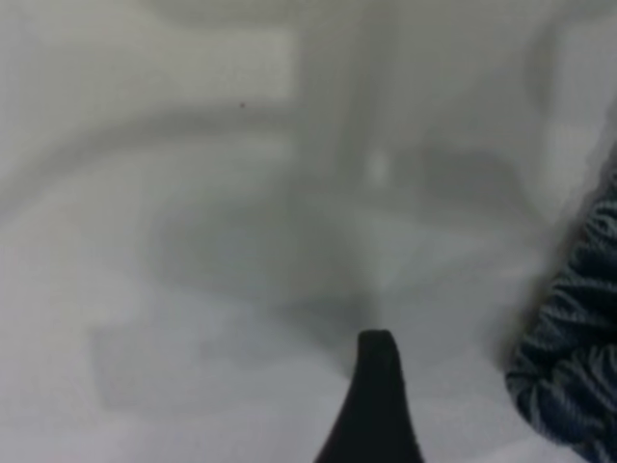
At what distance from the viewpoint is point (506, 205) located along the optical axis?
0.575ft

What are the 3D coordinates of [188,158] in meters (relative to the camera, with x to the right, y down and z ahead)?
(-0.036, -0.022, 0.166)

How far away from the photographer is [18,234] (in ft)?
0.548

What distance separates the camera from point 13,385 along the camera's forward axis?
0.176 m

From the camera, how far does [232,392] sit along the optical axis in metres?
0.182

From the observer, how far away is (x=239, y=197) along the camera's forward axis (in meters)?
0.169

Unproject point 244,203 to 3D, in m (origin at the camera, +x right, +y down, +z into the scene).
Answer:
(-0.020, -0.010, 0.170)

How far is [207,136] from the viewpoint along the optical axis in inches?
6.50

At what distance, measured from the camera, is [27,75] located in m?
0.159

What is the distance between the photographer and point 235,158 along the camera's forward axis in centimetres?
16.7

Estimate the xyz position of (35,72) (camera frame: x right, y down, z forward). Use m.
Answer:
(-0.075, -0.044, 0.159)

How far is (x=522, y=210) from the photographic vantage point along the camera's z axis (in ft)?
0.578

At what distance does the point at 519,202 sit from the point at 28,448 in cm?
16.5
